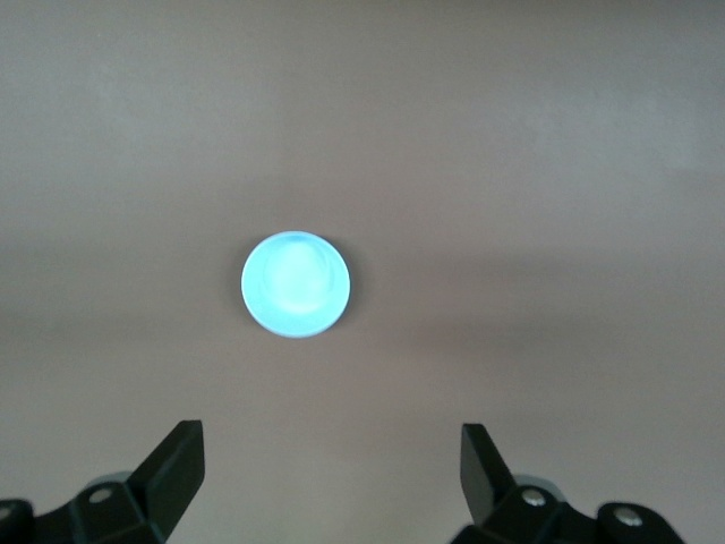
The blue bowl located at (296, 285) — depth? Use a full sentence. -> From the lens, the blue bowl located at (296, 285) is about 0.527m away.
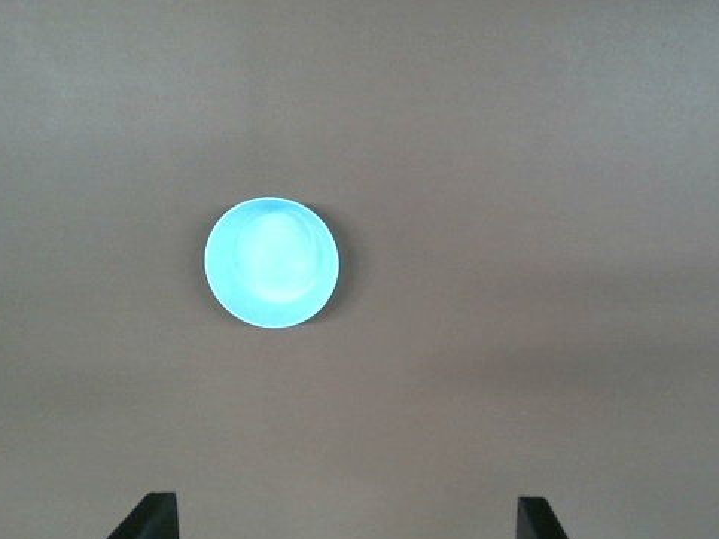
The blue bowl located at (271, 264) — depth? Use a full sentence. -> From the lens, the blue bowl located at (271, 264) is about 0.565m away.
